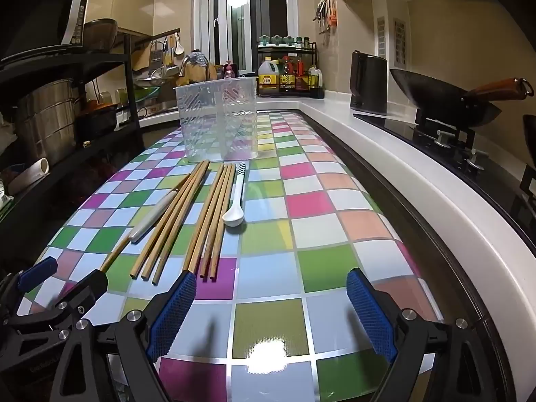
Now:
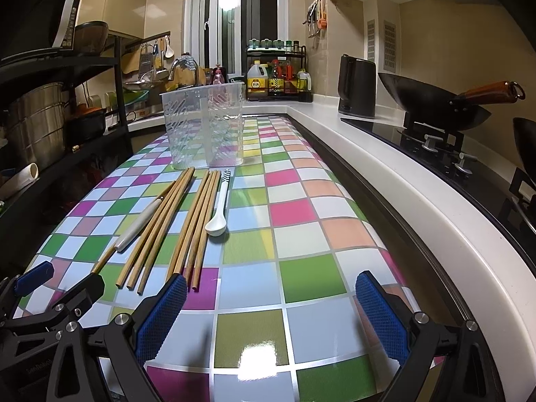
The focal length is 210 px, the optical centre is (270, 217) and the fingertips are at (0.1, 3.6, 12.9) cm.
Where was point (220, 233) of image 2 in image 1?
[237, 224]
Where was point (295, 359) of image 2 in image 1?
[314, 349]
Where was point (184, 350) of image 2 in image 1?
[200, 340]
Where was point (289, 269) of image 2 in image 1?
[308, 259]
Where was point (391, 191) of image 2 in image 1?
[405, 185]
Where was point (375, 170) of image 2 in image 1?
[389, 165]
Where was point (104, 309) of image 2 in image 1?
[117, 300]
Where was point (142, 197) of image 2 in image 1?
[156, 189]
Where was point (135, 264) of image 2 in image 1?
[150, 255]
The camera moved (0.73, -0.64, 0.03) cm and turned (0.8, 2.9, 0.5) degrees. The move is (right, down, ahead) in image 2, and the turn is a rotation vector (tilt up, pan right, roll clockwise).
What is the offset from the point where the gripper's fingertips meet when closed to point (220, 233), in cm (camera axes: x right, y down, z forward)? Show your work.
In image 1: (237, 224)
Lens distortion: small
Without the rotation = (237, 224) rotated by (-0.8, -2.9, -0.5) degrees = (226, 227)
Shift in x = 226 - 220 = 6 px, too small to triangulate
Depth by eye ~ 20.6 cm
Right of the camera = (x - centre x) * depth / focal length = (220 - 270) * 20.6 / 210 = -4.9 cm
Down from the camera = (y - centre y) * depth / focal length = (233 - 217) * 20.6 / 210 = 1.6 cm
From the fingertips = (right, down, depth) - fingertips = (-4.9, 1.6, 20.6) - (0.1, 3.6, 12.9) = (-5.0, -2.0, 7.7) cm
Between the fingers? no
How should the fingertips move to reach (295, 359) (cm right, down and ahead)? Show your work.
In image 1: (314, 349)
Lens distortion: too large to triangulate
Depth by eye ~ 10.9 cm
Right of the camera ~ 1.6 cm
Down from the camera ~ 8.9 cm
From the fingertips = (right, down, depth) - fingertips = (1.6, 8.9, 10.9) - (0.1, 3.6, 12.9) = (1.5, 5.3, -2.0) cm
Between the fingers? no
